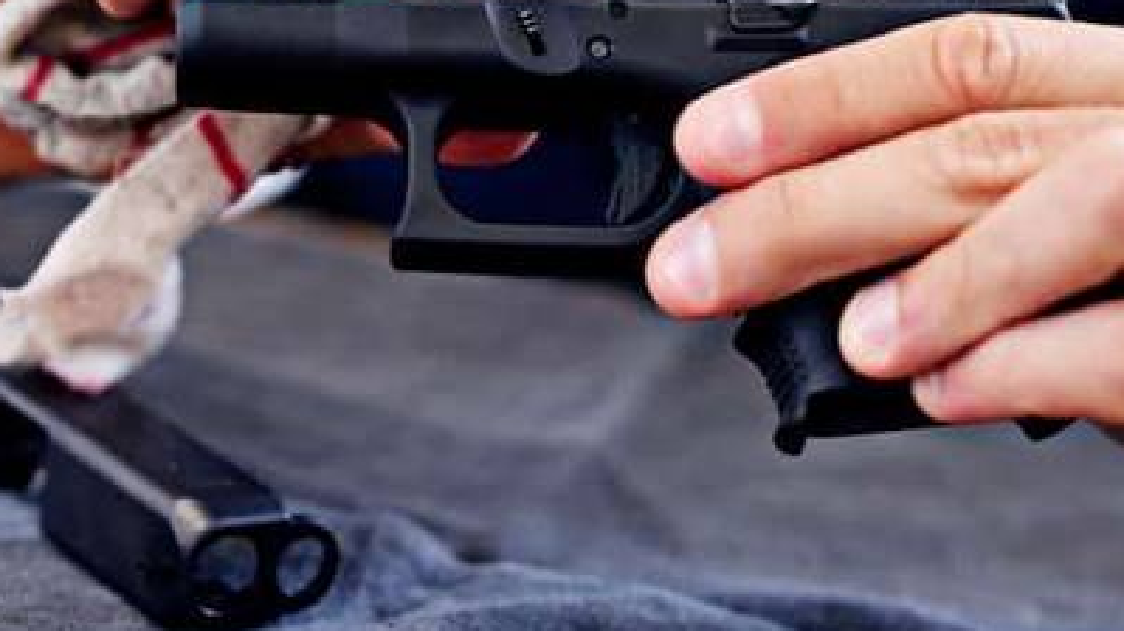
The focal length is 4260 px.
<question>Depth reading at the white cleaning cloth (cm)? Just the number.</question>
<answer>78.8</answer>
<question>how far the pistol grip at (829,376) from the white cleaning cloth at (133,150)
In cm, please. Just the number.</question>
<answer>15.3</answer>
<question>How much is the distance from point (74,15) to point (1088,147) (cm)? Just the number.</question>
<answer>20.9</answer>
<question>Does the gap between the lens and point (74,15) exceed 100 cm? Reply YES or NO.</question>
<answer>NO</answer>
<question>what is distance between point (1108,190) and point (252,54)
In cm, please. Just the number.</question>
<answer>14.0</answer>
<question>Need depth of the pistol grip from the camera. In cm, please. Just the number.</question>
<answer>70.3</answer>
